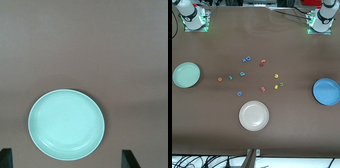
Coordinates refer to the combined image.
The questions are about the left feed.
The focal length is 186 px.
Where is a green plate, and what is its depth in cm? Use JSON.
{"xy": [66, 124], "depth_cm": 50.1}
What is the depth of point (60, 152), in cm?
51.1
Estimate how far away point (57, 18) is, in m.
0.446
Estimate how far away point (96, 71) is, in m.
0.469
